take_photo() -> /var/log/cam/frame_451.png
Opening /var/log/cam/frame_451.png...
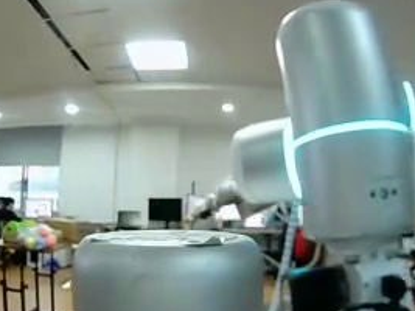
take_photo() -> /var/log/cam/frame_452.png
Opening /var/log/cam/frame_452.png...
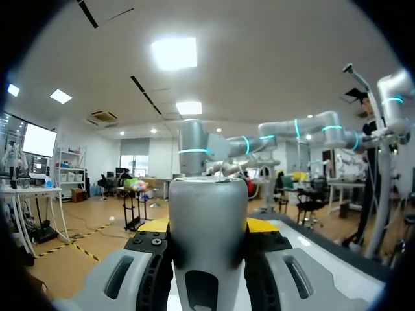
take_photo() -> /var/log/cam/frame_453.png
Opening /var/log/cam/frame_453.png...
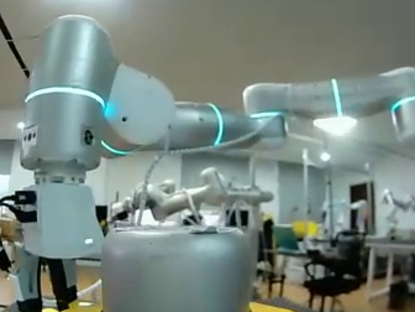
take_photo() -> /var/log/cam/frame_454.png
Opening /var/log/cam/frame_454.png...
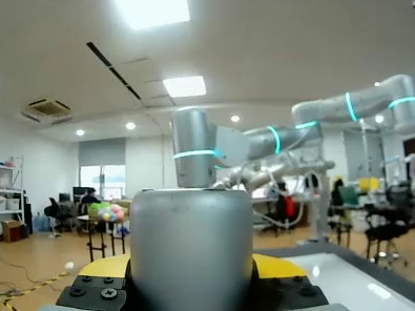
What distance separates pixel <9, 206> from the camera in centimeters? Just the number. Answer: 300
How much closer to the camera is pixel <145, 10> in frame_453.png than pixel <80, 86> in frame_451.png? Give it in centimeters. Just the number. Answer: 202
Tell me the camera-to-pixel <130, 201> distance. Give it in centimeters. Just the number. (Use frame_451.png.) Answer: 476
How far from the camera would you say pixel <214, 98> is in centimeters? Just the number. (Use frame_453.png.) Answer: 358
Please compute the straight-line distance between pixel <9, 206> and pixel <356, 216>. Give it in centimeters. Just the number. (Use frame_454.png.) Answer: 653
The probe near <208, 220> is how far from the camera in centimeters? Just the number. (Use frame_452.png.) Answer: 7
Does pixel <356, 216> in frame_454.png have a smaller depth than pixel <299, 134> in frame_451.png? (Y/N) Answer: N.
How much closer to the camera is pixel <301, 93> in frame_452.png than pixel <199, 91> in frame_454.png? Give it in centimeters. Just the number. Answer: 134
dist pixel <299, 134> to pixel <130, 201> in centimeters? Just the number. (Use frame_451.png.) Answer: 473
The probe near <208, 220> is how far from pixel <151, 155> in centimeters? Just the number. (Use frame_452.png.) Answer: 520
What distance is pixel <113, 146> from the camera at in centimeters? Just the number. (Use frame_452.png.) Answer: 469
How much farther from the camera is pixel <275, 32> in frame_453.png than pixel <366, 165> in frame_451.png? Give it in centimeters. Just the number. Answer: 203
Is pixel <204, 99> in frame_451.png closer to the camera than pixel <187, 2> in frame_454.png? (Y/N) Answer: N.
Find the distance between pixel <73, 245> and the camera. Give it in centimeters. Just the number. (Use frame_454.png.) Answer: 322
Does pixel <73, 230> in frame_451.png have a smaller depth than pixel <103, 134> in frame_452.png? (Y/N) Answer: Y.
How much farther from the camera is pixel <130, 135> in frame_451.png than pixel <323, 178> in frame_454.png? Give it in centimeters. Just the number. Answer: 288
